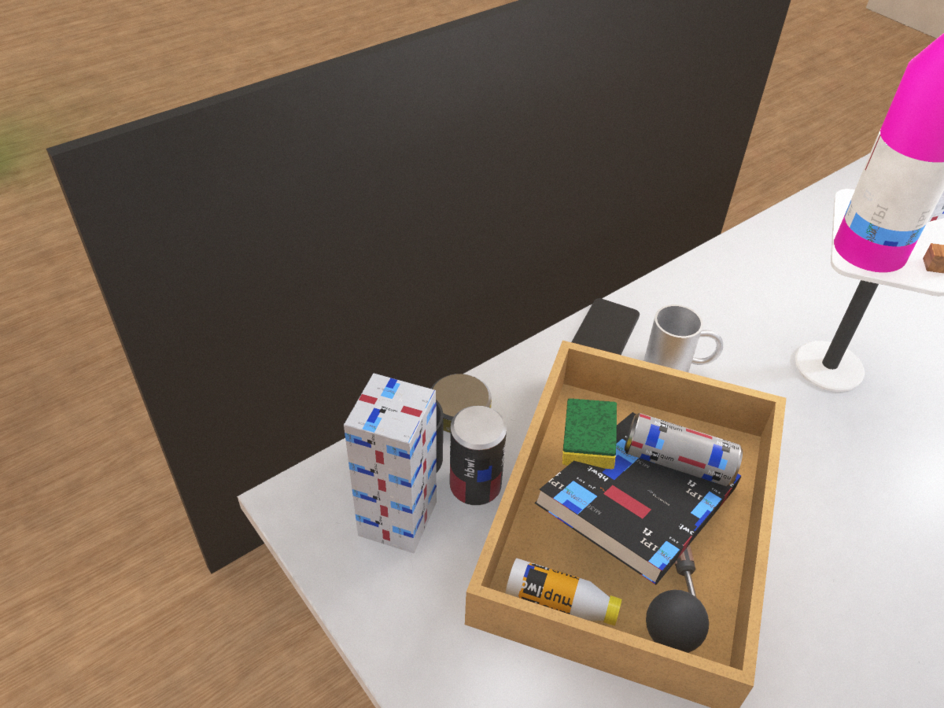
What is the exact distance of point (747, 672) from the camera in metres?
0.85

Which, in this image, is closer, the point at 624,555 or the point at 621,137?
the point at 624,555

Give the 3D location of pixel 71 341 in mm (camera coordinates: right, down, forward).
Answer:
(-1030, -33, 2192)

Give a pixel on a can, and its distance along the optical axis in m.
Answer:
[477, 455], 0.985 m

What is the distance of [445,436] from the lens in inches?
44.84

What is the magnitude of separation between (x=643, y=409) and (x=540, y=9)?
2.219 feet

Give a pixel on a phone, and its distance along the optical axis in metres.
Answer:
(606, 326), 1.281 metres

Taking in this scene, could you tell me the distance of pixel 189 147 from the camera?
1135 mm

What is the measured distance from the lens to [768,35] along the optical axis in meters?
1.83

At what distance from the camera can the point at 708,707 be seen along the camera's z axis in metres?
0.90

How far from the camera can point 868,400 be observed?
3.949ft

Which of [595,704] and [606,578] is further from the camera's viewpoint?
[606,578]

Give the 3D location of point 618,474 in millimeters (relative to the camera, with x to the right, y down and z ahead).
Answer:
(176, 145, 1023)

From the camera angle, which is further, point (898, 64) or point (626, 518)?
point (898, 64)

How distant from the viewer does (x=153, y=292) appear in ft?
4.06

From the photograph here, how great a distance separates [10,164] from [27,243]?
441 millimetres

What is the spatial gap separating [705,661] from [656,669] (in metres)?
0.05

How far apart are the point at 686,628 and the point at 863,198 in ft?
1.74

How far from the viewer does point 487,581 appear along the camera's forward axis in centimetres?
95.1
